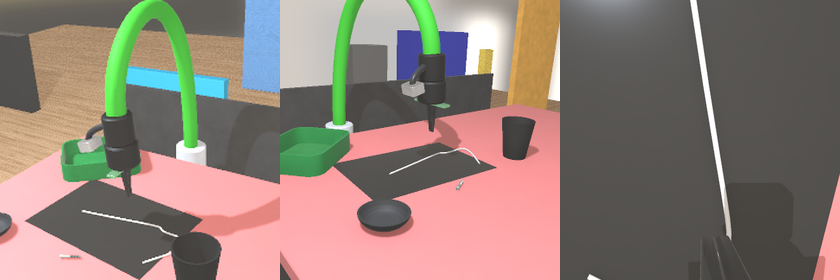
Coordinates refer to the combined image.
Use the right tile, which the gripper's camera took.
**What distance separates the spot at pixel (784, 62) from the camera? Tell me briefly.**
Roughly 18 cm.

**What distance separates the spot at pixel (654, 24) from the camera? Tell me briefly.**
Around 17 cm.

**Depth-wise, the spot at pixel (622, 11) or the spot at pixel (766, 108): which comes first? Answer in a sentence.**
I'd say the spot at pixel (622, 11).

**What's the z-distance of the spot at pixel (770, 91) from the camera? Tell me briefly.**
About 19 cm.

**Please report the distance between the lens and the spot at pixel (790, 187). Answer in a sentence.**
I'd say 21 cm.

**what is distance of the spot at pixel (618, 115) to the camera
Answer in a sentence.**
It's roughly 18 cm from the lens.

